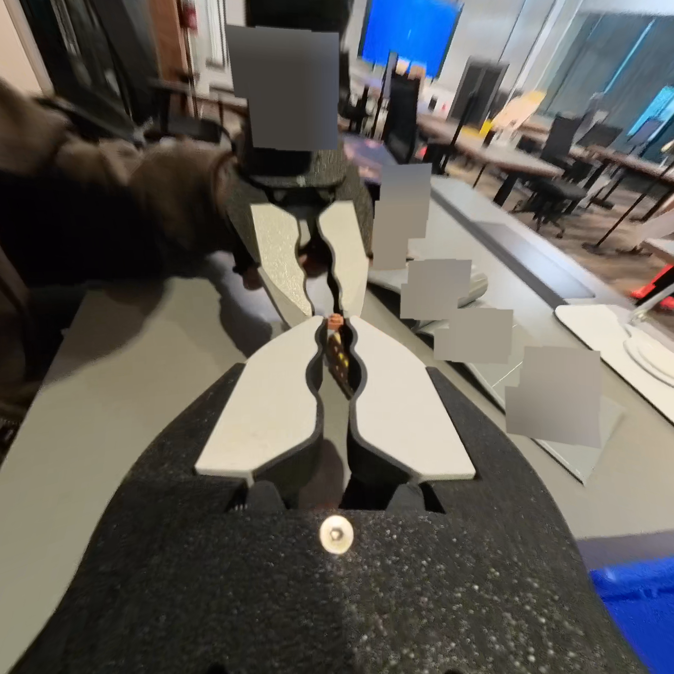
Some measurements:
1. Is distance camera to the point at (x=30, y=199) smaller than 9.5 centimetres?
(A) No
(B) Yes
A
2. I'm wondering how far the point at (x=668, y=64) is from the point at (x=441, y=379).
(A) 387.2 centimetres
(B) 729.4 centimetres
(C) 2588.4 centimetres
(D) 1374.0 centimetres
B
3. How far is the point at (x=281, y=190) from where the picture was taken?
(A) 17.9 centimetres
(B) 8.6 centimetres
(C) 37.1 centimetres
A
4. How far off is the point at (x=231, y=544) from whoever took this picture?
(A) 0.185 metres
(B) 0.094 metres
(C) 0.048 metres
C
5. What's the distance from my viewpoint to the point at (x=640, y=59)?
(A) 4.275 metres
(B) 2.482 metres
A
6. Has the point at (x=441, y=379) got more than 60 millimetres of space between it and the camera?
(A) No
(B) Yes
B
